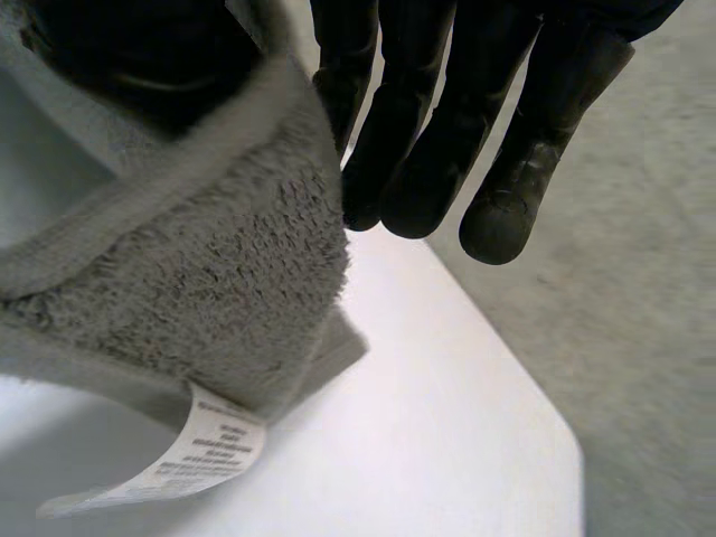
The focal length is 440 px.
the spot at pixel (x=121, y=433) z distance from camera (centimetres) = 23.3
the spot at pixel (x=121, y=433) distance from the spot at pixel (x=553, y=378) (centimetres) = 63.2
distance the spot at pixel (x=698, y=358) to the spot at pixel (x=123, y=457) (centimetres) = 68.9
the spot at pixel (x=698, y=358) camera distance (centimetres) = 58.9
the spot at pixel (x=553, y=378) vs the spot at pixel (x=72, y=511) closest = spot at pixel (x=72, y=511)
